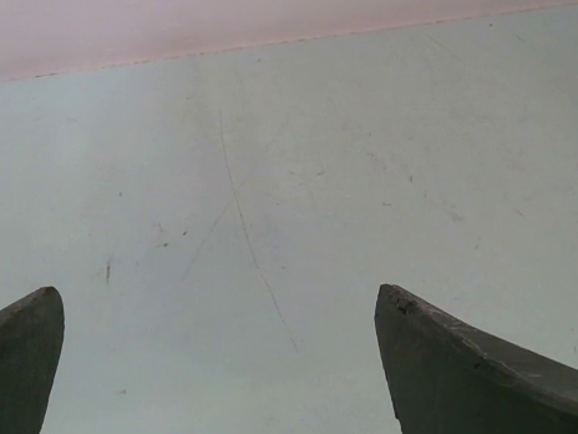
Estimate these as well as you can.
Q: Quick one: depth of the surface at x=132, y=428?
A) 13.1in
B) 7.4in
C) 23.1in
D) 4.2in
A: A)
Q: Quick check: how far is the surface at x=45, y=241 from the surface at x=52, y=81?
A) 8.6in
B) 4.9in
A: A)
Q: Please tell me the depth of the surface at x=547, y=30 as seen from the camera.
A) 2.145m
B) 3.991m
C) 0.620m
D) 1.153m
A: C)
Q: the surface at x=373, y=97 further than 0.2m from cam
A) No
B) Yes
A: B)
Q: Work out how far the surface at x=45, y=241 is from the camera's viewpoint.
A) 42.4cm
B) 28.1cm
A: A)
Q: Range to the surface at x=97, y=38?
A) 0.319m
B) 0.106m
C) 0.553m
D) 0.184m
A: C)
